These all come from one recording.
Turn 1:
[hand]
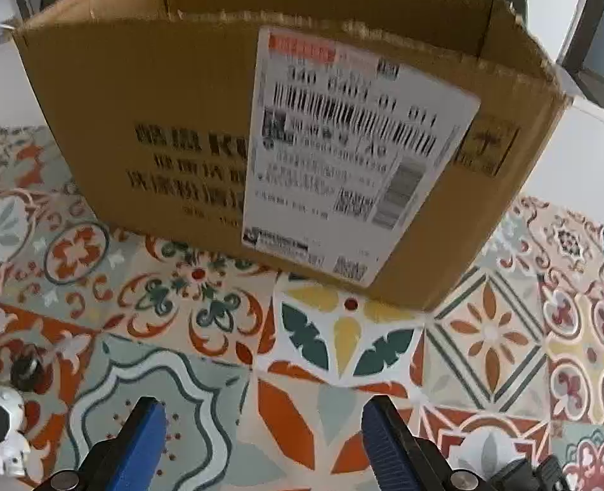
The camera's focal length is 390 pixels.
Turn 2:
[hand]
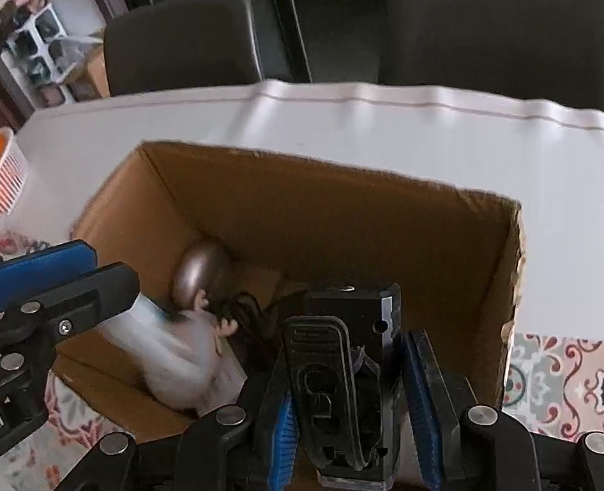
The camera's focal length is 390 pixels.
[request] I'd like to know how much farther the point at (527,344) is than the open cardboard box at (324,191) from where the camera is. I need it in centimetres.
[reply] 5.2 cm
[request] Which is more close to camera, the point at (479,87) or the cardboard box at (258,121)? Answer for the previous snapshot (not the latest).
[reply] The point at (479,87)
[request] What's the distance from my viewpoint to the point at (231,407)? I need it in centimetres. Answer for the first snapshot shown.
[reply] 18.1 cm
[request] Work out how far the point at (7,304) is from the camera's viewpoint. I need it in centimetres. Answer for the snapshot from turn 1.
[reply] 20.3 cm
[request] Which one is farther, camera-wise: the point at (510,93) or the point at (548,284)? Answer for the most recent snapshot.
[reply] The point at (510,93)
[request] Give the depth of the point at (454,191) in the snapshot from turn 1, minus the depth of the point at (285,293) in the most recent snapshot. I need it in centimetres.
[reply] -16.9 cm
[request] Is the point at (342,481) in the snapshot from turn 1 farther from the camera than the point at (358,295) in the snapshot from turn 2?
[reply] Yes
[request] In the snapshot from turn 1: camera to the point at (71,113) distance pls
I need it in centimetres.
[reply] 16.6 cm
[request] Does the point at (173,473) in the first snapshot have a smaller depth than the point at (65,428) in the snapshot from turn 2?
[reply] Yes
